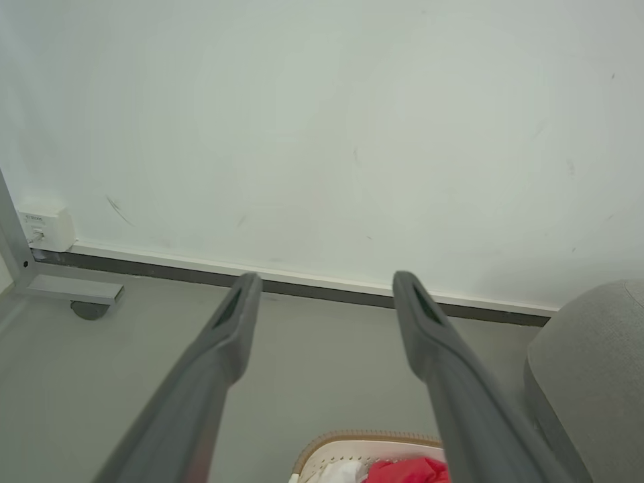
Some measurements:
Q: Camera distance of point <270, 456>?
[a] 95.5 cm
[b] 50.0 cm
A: b
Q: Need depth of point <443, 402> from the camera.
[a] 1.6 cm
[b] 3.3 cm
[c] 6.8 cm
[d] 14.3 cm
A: c
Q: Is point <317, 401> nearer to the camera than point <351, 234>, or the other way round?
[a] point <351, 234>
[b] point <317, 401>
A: b
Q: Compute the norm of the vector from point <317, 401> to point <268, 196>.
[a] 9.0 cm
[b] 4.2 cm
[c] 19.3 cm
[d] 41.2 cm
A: d
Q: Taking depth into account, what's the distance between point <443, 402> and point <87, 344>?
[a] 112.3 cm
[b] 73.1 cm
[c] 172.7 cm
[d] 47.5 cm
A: b
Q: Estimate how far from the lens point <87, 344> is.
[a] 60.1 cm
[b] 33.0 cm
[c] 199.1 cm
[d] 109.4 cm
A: a
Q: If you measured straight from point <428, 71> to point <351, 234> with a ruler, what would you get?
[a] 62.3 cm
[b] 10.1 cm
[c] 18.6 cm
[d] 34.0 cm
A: d
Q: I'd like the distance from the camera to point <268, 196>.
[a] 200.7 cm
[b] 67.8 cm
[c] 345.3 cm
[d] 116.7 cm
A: b
